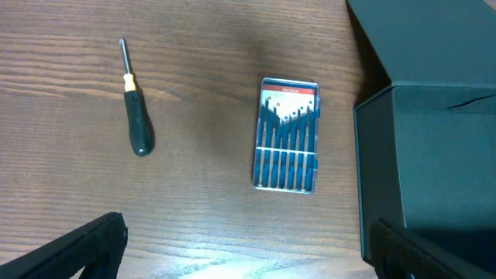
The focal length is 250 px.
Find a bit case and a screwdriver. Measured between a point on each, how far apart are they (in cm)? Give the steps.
Bit case: pixel (287, 162), depth ≈ 29.0 cm
Screwdriver: pixel (140, 127), depth ≈ 27.9 cm
Difference in the image plane ≈ 16.9 cm
Depth difference = 29.0 - 27.9 = 1.1 cm
Straight-line distance = √(difference in the image plane² + depth difference²) = √(16.9² + 1.1²) = 16.9 cm
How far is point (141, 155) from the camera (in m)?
0.278
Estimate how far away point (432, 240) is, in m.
0.291
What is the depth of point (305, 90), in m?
0.311
